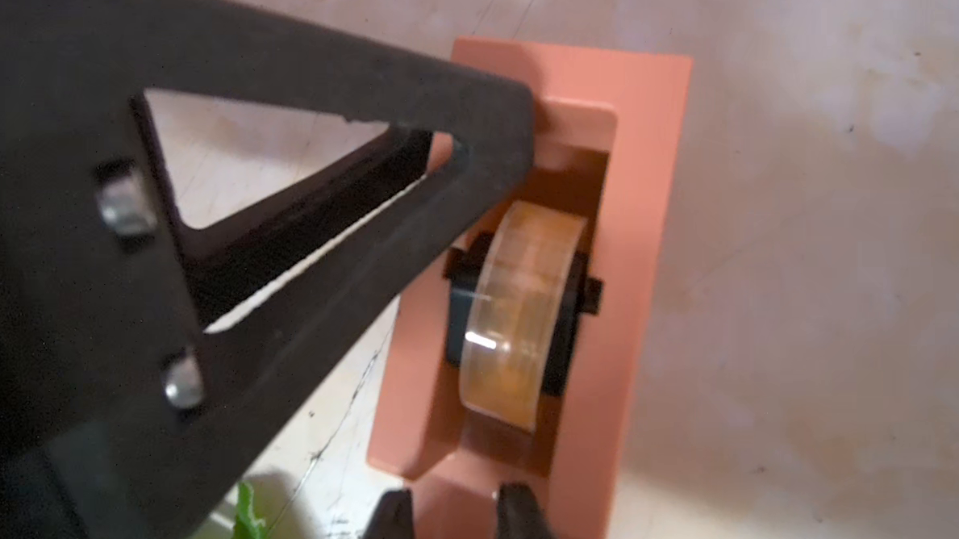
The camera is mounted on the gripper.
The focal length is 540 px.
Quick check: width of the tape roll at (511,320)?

0.016 m.

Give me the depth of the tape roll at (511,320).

0.102 m.

